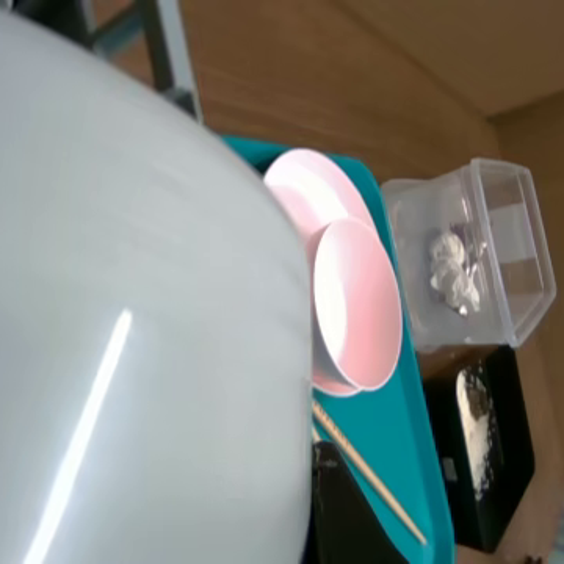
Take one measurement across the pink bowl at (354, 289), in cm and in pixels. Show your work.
Real size ≈ 12.2 cm
Edge pixels: (354, 219), (360, 386)
Apparent size = sqrt((360 - 354)^2 + (386 - 219)^2) = 167 px
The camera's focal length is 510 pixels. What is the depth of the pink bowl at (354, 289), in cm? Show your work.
Distance = focal length * real size / apparent size = 510 * 12.2 / 167 = 37.3 cm
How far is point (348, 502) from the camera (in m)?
0.069
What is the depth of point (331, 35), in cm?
51.1
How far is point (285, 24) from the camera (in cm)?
44.1
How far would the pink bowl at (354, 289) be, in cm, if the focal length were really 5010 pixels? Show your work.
Distance = focal length * real size / apparent size = 5010 * 12.2 / 167 = 366.0 cm
